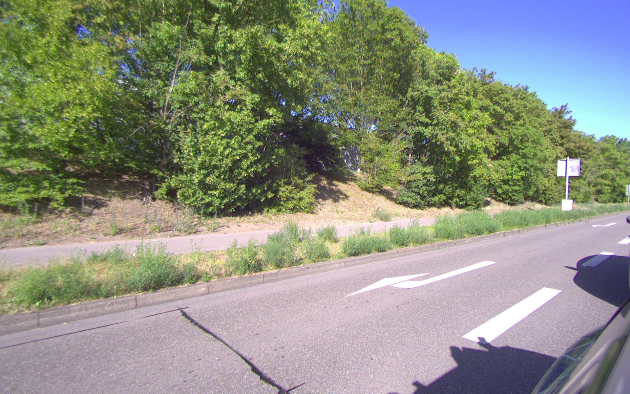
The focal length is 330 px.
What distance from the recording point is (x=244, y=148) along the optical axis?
34.6 feet

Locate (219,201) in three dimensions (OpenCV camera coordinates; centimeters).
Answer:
(-293, 24, 1039)

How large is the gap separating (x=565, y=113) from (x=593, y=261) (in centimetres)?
4010

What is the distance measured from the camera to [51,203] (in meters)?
8.06

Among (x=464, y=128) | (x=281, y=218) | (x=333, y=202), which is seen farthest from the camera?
(x=464, y=128)

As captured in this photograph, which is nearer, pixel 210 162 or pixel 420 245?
pixel 420 245

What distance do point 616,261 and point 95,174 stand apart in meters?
14.9

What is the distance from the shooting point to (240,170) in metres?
10.5

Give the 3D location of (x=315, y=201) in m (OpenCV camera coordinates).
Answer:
(0.19, 0.36, 14.20)

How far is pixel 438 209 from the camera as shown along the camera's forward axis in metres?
19.4

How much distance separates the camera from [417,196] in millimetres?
17952

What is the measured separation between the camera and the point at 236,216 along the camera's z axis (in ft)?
36.4

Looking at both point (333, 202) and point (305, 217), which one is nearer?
point (305, 217)

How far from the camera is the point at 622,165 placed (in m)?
57.9

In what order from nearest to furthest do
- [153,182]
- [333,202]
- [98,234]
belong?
[98,234]
[153,182]
[333,202]

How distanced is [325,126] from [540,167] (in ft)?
78.9

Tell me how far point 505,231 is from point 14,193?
1583cm

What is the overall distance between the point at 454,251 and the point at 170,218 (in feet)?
26.6

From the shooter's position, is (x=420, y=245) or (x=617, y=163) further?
(x=617, y=163)

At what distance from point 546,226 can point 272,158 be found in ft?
47.3

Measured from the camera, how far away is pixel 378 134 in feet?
74.9

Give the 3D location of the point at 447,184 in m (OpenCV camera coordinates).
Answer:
(8.51, -0.54, 20.25)

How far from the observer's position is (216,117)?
10.1m
